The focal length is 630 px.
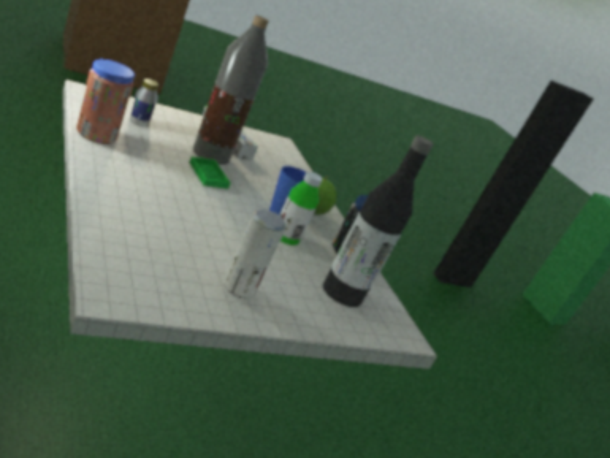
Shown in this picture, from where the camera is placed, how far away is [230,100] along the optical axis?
4.227 ft

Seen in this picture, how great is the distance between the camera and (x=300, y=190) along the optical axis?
1137 mm

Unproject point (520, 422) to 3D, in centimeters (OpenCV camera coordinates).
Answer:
(76.3, 68.6, 229.2)

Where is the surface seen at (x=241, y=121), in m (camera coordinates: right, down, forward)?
(-0.134, -0.226, 1.327)

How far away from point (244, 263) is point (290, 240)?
24.4 centimetres

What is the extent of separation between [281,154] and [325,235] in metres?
0.363

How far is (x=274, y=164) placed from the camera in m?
1.492

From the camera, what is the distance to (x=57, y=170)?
2.468 meters

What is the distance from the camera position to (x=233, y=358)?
194.1 cm

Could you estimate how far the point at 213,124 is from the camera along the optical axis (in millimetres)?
1315

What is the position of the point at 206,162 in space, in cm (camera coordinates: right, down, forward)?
(-20.6, -14.0, 132.1)

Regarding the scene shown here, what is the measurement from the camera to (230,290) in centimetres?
95.9

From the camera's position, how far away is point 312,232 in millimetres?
1263

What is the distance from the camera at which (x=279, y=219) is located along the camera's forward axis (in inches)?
36.84

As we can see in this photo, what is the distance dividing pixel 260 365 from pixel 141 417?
1.526 feet

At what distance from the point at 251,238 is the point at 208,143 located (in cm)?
47.3
